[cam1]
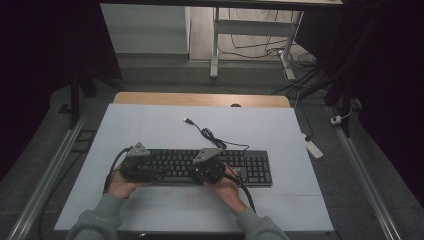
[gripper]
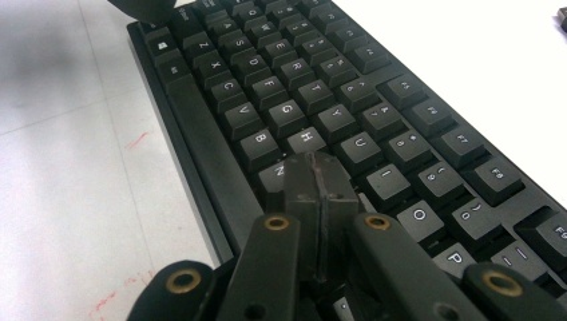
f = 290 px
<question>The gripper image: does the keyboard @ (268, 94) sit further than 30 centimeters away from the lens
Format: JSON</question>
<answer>{"answer": false}</answer>
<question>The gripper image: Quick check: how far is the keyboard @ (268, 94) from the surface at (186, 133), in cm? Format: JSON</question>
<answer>{"answer_cm": 4.4}</answer>
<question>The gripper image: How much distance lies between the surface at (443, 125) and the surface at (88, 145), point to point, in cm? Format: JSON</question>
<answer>{"answer_cm": 18.0}</answer>
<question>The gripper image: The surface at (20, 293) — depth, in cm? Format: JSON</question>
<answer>{"answer_cm": 11.7}</answer>
